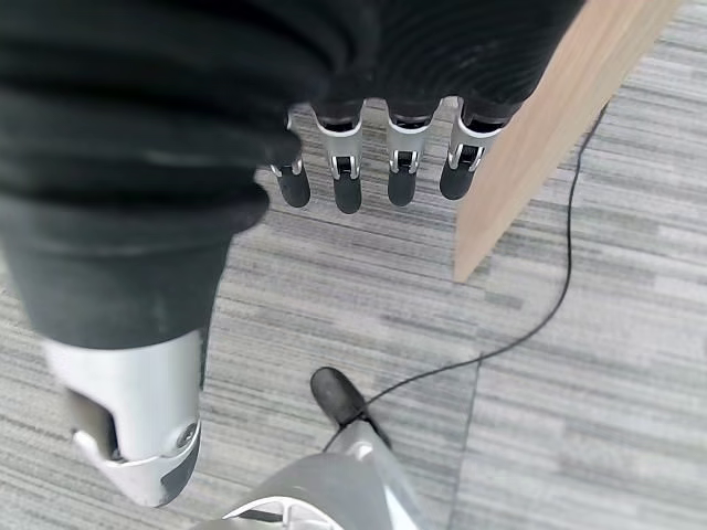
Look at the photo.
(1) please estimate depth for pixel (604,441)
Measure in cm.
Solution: I'd say 56.1 cm.
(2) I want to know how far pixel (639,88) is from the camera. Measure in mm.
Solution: Approximately 691 mm.
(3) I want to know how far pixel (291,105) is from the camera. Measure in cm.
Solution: Its depth is about 6.9 cm.
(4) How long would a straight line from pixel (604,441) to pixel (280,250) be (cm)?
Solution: I'd say 64.3 cm.
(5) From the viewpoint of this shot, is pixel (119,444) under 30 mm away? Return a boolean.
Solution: false
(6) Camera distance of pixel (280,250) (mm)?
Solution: That's 683 mm.
